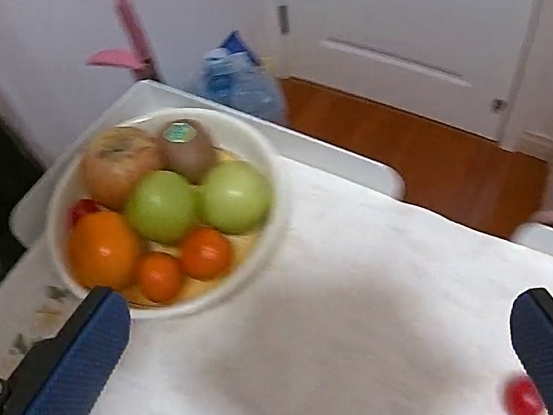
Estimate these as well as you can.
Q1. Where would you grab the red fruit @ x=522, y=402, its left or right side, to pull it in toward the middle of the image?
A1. Left

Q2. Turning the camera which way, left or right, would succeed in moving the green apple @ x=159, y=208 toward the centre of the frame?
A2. Left

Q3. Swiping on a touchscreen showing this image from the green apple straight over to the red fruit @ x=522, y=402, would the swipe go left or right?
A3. Right

